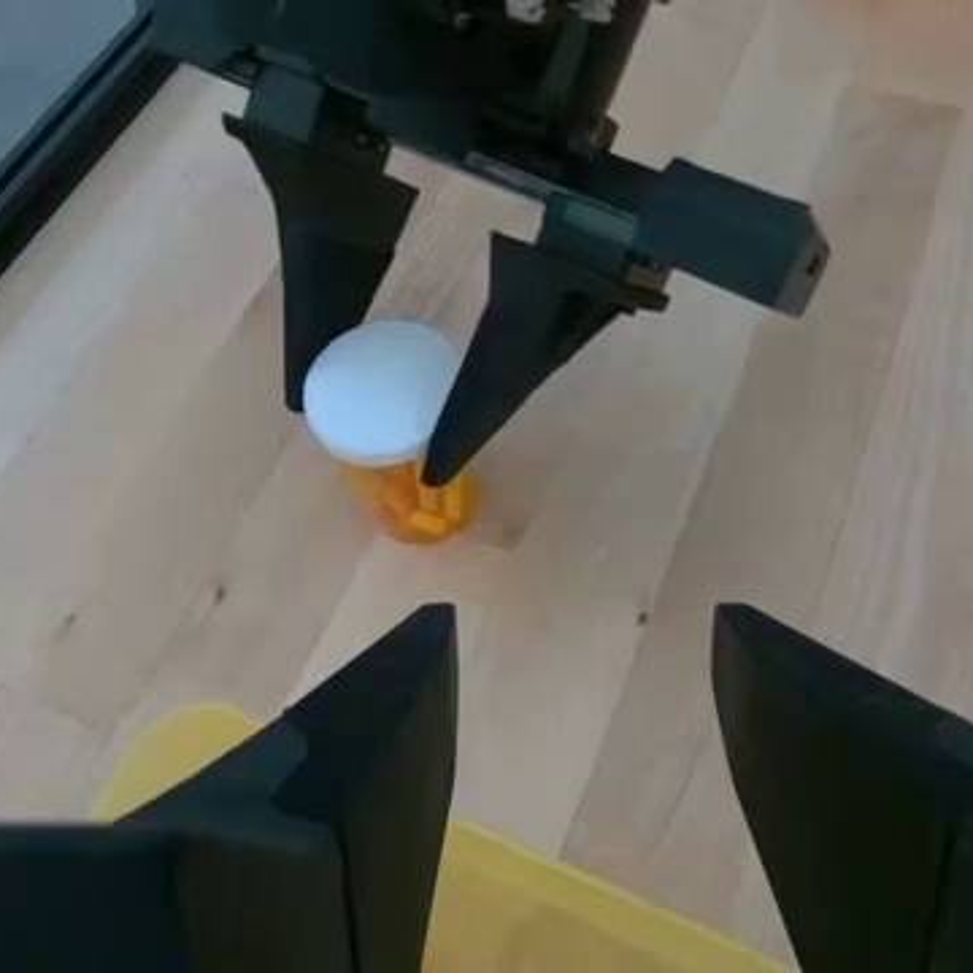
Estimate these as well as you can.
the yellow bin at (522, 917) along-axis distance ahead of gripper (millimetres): 85
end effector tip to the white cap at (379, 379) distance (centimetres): 15
